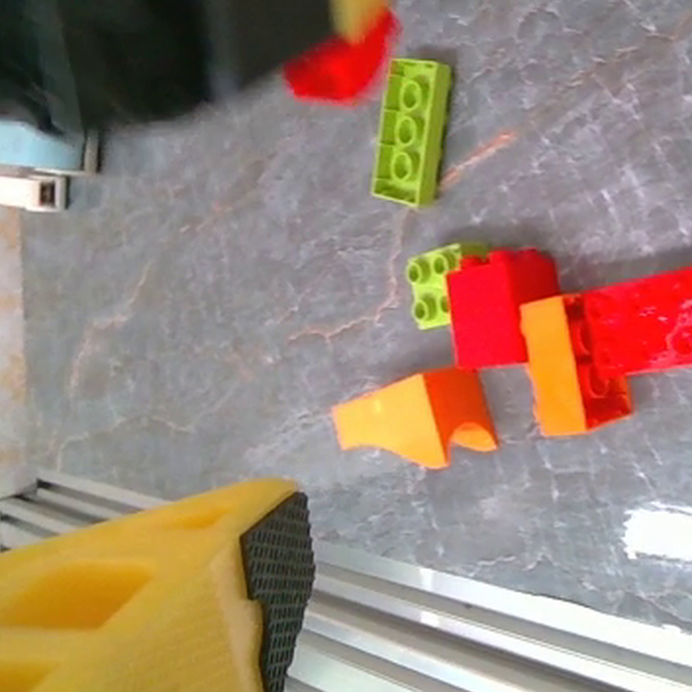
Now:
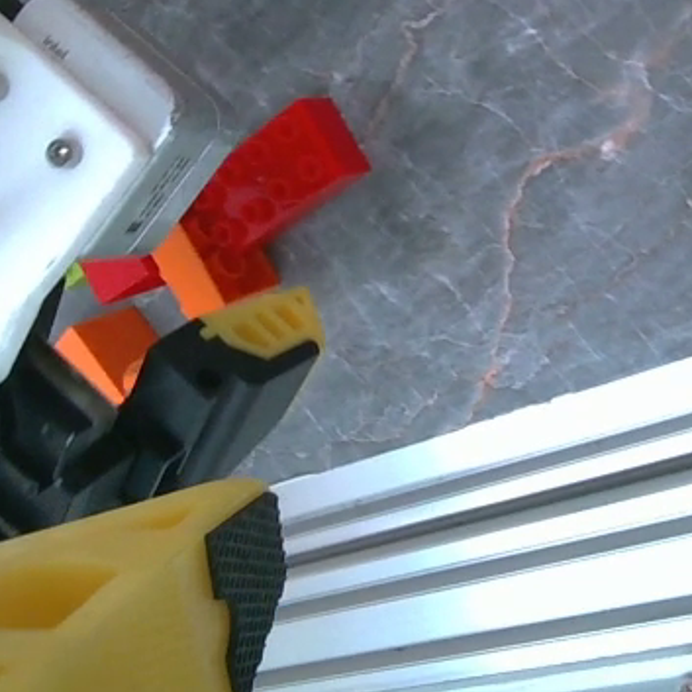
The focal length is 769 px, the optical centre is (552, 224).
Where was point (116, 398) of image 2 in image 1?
[431, 462]
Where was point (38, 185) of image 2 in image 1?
moved
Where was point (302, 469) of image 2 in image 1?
[584, 599]
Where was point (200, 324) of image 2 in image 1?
moved
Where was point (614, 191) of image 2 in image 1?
out of view
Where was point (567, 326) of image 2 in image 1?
out of view
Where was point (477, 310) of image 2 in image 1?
out of view
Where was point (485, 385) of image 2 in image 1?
out of view
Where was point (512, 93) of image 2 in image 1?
out of view
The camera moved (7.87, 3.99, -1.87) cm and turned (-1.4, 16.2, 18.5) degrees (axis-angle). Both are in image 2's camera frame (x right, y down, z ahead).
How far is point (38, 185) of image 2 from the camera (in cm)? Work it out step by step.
Match in image 1: it moved, so can't triangulate
Estimated depth ≈ 14.4 cm
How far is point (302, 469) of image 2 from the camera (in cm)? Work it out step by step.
Match in image 1: (584, 599)
Lens distortion: small
Corrected for the turn = (584, 599) rotated by (1.4, -16.2, -18.5) degrees = (484, 584)
Disparity in x = 484 - 302 = 182 px
Pixels from centre = 484 - 552 = -68 px
Depth = (focal length × move right - pixels from centre × move ahead) / disparity = (769 × 7.87 - (-68) × (-1.87)) / 182 = (6052.03 - 127.16) / 182 = 5924.87 / 182 = 32.6 cm
